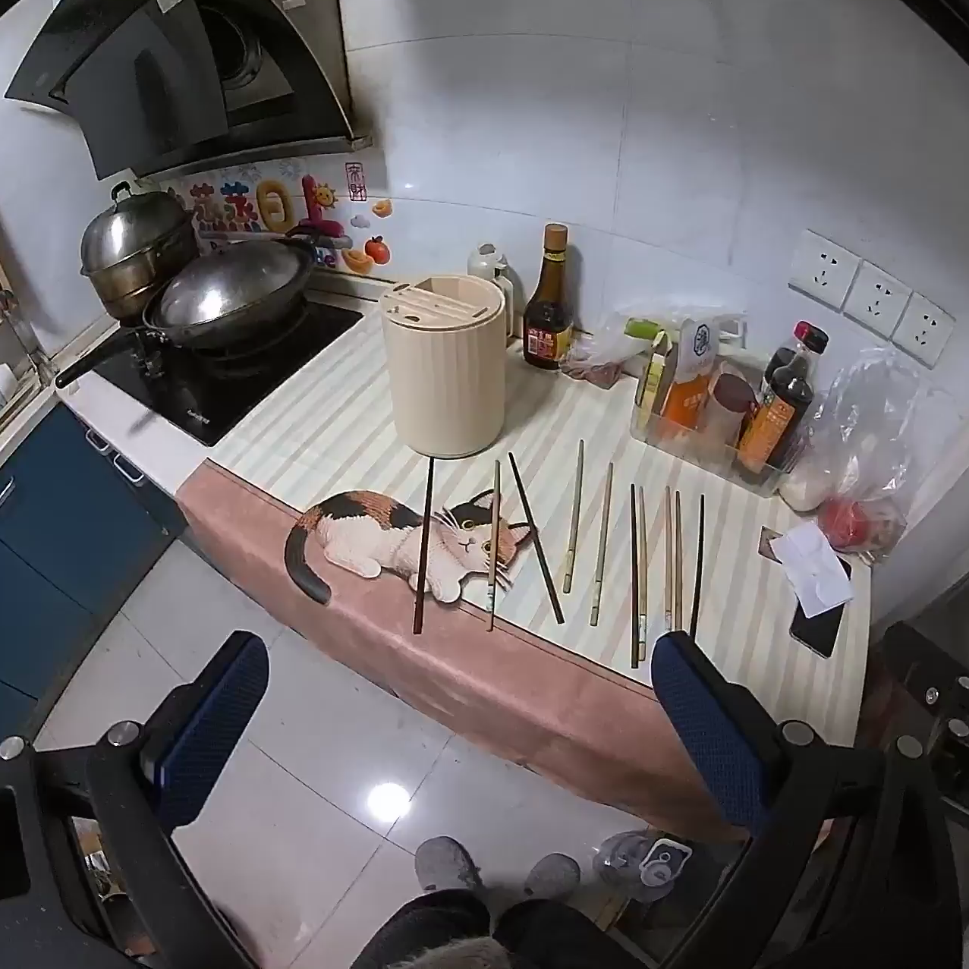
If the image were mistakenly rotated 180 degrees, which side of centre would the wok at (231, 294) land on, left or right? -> right
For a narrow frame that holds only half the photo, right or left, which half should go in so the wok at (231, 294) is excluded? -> right
